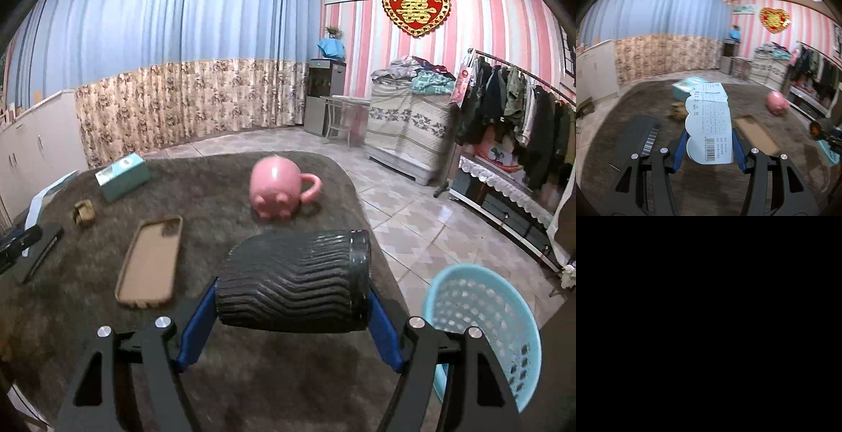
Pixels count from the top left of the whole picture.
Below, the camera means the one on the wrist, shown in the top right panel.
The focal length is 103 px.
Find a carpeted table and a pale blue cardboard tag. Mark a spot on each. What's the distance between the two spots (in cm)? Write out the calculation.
Carpeted table: at (709, 186), depth ≈ 12.5 cm
Pale blue cardboard tag: at (709, 119), depth ≈ 11.2 cm
Difference in the image plane ≈ 11.1 cm
Depth difference = 12.5 - 11.2 = 1.3 cm
Total distance = √(difference in the image plane² + depth difference²) = √(11.1² + 1.3²) = 11.2 cm
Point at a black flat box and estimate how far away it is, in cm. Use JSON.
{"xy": [636, 136], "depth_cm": 16.7}
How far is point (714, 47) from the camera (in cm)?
256.8
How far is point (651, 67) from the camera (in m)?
1.859
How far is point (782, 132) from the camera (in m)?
0.245
